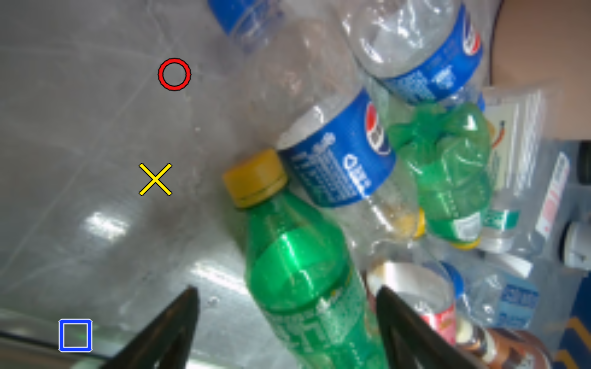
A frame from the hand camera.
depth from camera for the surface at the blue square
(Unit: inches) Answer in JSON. {"estimate_in": 4.3}
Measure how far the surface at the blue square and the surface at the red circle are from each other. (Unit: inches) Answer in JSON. {"estimate_in": 5.5}
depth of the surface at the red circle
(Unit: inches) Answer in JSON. {"estimate_in": 4.5}
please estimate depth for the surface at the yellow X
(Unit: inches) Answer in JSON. {"estimate_in": 4.6}
